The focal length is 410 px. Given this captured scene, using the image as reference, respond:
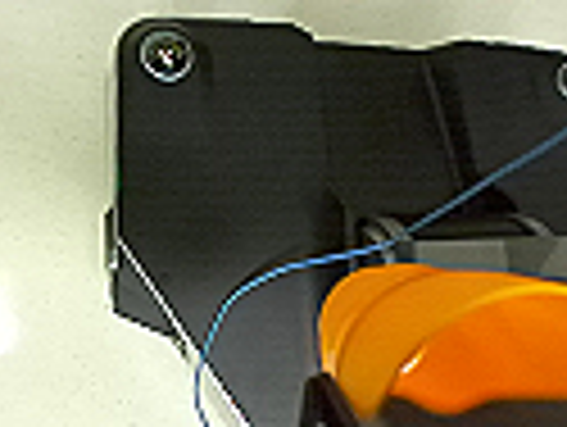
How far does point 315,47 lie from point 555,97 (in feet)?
1.138

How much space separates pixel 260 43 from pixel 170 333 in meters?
0.331

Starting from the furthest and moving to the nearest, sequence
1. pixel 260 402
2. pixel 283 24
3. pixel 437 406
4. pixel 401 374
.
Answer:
pixel 283 24 → pixel 260 402 → pixel 437 406 → pixel 401 374

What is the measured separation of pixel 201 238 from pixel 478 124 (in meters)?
0.382

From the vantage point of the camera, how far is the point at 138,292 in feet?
1.308

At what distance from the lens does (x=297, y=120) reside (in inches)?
17.92

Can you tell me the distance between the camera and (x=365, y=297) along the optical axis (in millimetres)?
204

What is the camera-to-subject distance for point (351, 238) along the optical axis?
41.5cm

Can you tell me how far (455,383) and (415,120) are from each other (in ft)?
1.313

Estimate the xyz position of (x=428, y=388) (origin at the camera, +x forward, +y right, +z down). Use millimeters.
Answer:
(231, 80, 97)

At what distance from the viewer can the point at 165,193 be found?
15.88 inches

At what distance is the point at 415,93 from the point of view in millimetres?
566

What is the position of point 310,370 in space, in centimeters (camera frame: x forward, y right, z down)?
(39.2, 2.5, 14.9)

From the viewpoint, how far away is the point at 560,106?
577 mm

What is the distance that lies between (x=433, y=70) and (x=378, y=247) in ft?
1.060

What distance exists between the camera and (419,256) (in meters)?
0.348

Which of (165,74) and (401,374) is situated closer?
(401,374)

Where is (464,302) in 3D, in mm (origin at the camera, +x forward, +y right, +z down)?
(160, 69, 34)

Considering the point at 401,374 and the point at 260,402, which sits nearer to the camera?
the point at 401,374

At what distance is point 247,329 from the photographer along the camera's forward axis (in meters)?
0.385

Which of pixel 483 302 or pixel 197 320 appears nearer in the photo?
pixel 483 302

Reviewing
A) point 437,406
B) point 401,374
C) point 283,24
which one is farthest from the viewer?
point 283,24

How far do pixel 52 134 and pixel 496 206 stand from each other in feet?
1.925
